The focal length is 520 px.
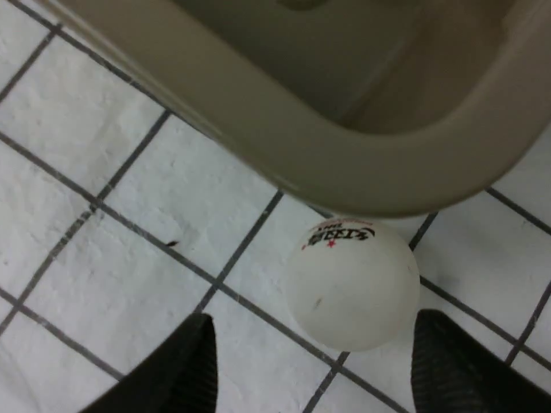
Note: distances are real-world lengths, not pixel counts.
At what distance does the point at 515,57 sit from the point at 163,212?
0.118m

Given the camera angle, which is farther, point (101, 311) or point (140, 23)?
point (101, 311)

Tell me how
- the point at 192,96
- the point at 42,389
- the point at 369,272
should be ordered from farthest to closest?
the point at 42,389 > the point at 369,272 > the point at 192,96

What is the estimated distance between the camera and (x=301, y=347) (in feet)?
0.558

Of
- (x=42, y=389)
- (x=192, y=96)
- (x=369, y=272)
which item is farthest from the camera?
(x=42, y=389)

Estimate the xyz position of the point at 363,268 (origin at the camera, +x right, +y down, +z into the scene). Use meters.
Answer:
(0.023, 0.017, 0.138)

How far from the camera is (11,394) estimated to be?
164mm

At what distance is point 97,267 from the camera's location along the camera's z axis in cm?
17.1

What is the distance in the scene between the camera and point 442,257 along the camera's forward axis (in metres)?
0.177

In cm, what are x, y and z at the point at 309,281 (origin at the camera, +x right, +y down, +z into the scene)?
(0.9, 2.1, 14.2)

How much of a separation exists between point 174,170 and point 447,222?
0.095m

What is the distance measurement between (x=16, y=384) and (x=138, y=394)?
0.343ft

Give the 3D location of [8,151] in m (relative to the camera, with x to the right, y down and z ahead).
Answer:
(-0.087, -0.018, 0.176)

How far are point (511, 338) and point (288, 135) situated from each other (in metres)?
0.127

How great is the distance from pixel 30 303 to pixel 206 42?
0.380 feet

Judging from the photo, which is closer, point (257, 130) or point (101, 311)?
point (257, 130)

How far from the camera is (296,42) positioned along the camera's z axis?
18.3cm

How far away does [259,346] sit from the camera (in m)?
0.169

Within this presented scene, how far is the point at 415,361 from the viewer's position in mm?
114

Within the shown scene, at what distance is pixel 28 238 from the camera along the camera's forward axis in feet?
0.562

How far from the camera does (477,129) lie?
0.091 metres

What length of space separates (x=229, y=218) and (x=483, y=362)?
104 millimetres
